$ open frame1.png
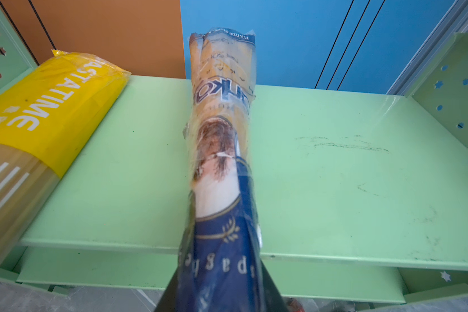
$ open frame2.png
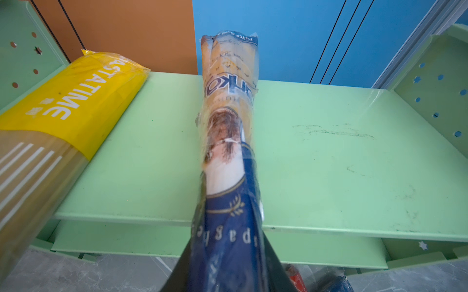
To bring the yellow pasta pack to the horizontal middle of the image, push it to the right.
